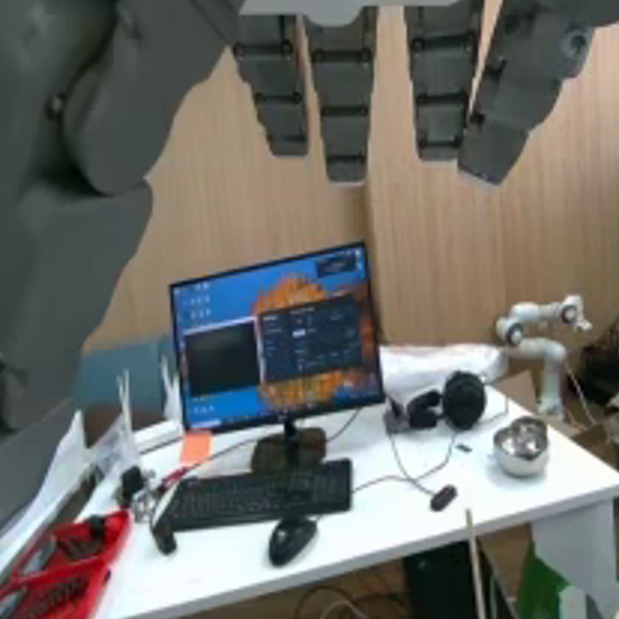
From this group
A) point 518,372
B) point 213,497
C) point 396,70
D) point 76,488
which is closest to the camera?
point 213,497

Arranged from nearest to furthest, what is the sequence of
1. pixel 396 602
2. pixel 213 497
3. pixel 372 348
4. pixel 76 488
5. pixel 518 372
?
pixel 213 497
pixel 372 348
pixel 76 488
pixel 396 602
pixel 518 372

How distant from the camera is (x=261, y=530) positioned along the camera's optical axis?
858 millimetres

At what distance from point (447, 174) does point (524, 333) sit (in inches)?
40.08

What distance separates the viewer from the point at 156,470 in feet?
3.93

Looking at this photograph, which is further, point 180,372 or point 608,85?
point 608,85

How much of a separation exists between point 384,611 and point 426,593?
724 millimetres

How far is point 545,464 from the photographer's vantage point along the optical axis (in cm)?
84.8

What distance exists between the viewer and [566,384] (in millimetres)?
2930

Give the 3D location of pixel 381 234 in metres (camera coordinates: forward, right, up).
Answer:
(2.555, 0.447, 0.353)

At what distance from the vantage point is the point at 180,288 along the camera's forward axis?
1.13 m

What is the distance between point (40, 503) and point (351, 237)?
2.15 m

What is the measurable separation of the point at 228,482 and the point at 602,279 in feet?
9.73

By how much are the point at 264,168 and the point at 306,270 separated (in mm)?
1771

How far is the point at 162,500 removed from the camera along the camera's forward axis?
1.04 meters

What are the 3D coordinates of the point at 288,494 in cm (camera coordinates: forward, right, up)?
(93.1, -4.7, -31.6)

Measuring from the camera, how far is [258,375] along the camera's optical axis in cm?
110.8

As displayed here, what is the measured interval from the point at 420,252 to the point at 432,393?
5.004ft

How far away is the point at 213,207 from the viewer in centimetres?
270.9

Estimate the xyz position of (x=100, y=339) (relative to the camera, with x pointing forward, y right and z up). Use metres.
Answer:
(2.685, -1.376, -0.147)

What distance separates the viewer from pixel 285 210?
276.9cm

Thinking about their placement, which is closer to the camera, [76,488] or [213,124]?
[76,488]
